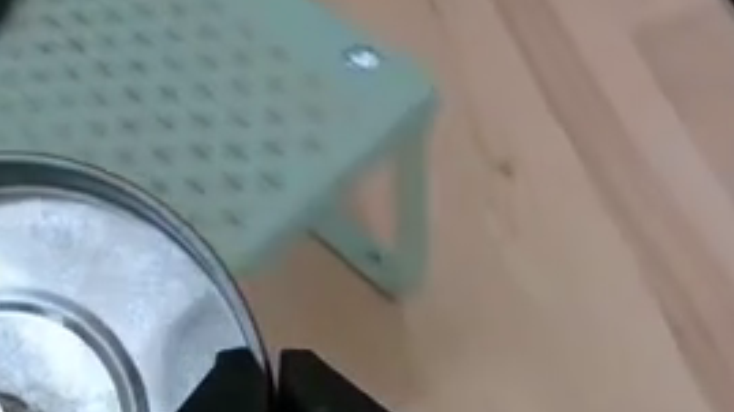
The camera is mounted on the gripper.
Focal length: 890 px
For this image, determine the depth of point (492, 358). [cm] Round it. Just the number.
37

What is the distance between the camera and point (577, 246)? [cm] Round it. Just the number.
39

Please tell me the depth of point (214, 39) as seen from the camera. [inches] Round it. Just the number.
11

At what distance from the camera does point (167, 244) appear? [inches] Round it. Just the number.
5

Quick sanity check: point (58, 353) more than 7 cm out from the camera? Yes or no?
Yes.

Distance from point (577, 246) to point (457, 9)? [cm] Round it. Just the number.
14

